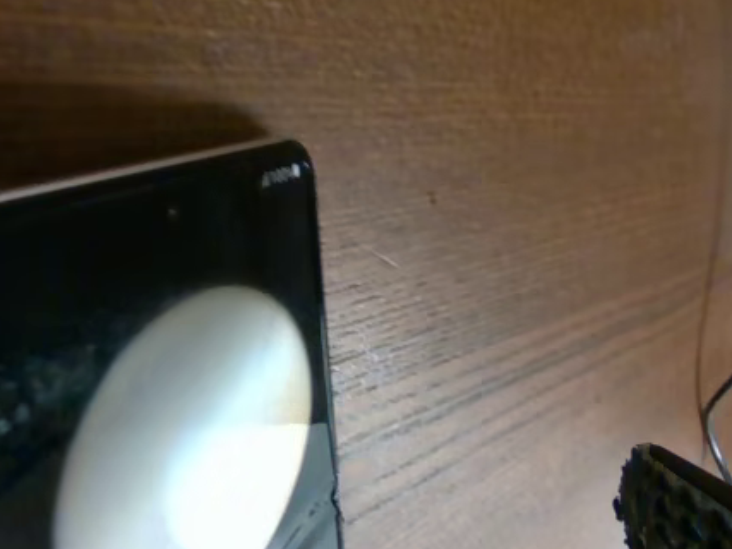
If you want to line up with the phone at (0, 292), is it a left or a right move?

Left for the phone at (0, 292).

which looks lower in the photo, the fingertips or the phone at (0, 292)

In the photo, the fingertips appear lower than the phone at (0, 292).

